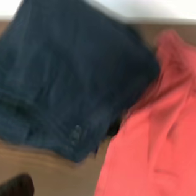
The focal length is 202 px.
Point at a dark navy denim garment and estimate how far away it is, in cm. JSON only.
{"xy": [53, 80], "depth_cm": 33.0}
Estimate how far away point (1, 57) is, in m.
0.339
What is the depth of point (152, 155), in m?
0.386
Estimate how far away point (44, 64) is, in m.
0.340
